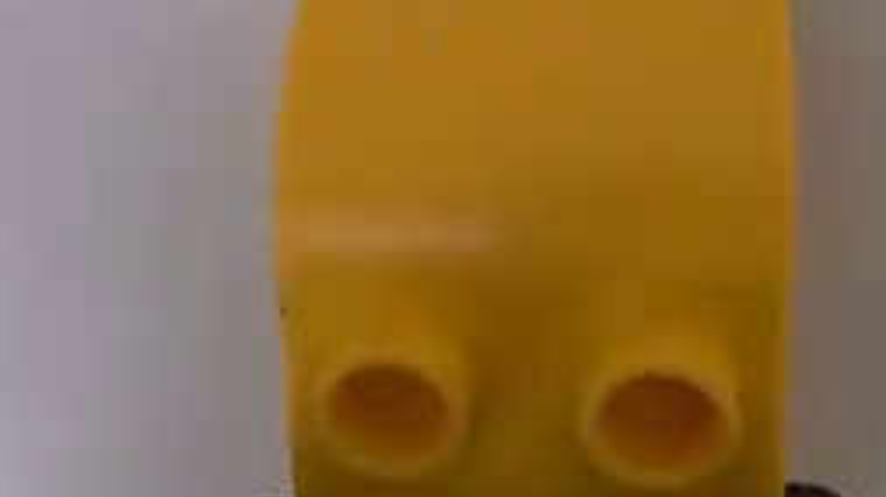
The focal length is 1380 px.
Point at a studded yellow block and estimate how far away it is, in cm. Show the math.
Position in the image: (537, 152)
Endpoints: (285, 334), (786, 334)
Span in the image = 786 − 285 = 501 px
Actual span ≈ 3.0 cm
Depth = focal length × actual span / span in the image = 1380 × 3.0 / 501 = 8.3 cm
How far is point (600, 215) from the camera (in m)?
0.080
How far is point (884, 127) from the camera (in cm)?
9.9
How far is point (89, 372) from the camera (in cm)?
11.1
